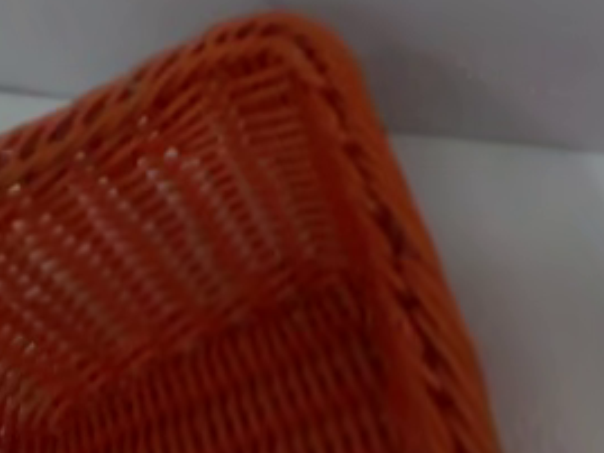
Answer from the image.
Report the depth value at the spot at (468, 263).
41.8 centimetres
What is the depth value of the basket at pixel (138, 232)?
42.3 centimetres
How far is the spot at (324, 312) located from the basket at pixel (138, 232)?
6.4 centimetres
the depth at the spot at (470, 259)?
41.8 centimetres
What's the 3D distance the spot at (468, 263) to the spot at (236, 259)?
7.4 centimetres
